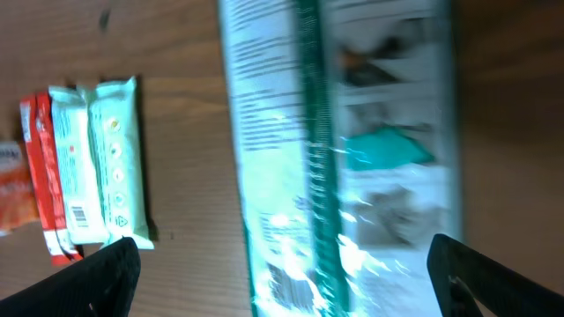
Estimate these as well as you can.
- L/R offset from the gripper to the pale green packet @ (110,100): 128 millimetres left
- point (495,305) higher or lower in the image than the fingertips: lower
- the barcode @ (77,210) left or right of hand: left
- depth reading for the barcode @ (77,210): 231 millimetres
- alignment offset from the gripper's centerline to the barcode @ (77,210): 166 millimetres left and 64 millimetres down
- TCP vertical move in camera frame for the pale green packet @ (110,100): up
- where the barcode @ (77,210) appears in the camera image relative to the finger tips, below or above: above
